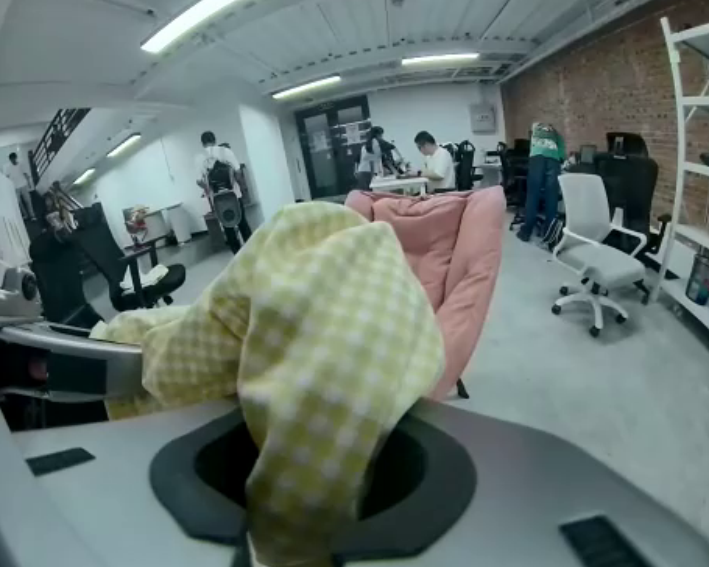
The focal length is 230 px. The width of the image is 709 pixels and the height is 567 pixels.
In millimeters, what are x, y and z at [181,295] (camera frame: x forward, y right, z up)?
(2353, -2040, -165)

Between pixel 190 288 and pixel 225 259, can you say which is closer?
pixel 190 288

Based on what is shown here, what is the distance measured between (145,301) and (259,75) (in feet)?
13.258

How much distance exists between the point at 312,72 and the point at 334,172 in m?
2.432

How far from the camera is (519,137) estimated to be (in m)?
3.814

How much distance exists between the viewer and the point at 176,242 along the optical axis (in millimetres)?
3717

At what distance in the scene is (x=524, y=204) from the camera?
116.09 inches

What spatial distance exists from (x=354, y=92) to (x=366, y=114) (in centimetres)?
59.7

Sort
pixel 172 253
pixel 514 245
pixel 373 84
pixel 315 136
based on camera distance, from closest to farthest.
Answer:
pixel 514 245 < pixel 172 253 < pixel 373 84 < pixel 315 136

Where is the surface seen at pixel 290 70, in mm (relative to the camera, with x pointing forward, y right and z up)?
(3088, -988, 3696)

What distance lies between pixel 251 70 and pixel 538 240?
4693mm

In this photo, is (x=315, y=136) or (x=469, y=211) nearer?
(x=469, y=211)

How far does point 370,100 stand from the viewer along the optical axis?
4.445 m

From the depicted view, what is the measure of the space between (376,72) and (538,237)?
3.968 metres

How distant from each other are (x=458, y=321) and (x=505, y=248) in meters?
2.345

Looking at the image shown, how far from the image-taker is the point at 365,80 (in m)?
3.670

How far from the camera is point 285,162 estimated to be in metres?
4.406

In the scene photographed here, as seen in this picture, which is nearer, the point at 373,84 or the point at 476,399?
the point at 476,399

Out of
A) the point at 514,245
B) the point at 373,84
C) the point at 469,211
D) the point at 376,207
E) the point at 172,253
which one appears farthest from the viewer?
the point at 373,84

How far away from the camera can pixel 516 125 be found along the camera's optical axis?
12.408 ft

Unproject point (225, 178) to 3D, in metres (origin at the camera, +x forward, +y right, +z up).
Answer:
(2.223, -1.418, 1.175)

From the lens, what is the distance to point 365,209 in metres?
0.968

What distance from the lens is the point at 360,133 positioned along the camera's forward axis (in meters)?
4.864
